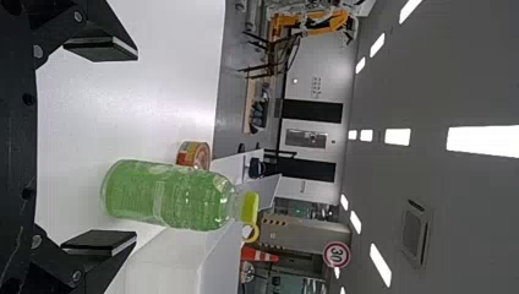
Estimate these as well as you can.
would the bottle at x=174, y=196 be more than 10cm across no
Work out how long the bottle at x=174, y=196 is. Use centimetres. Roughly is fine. 15cm
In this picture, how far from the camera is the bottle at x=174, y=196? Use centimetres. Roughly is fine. 25cm
